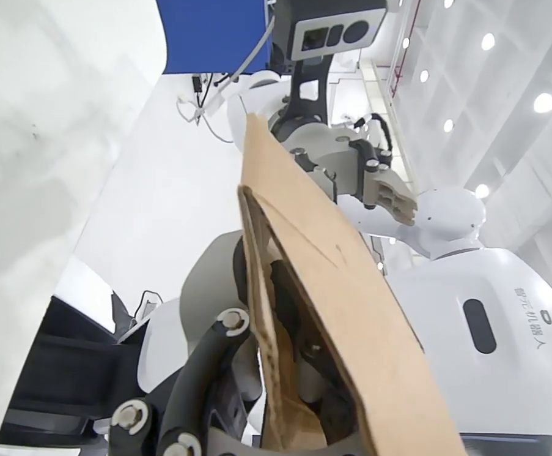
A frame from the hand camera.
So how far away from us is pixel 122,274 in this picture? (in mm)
Close to 1562 mm.
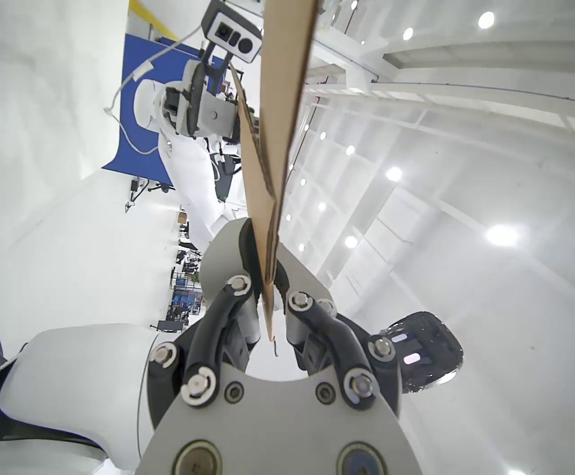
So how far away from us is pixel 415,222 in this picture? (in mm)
Close to 4535 mm.
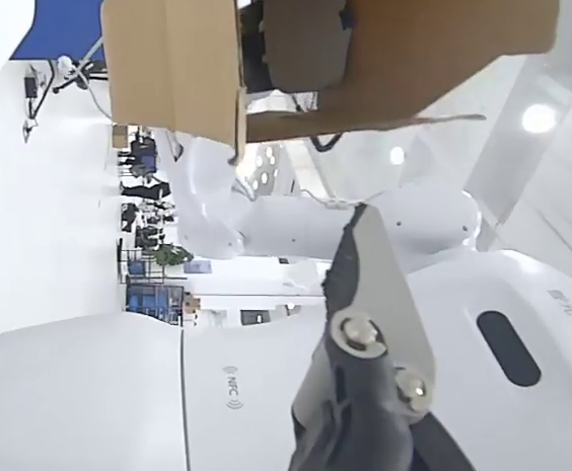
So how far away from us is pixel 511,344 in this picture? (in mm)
Close to 442 mm.
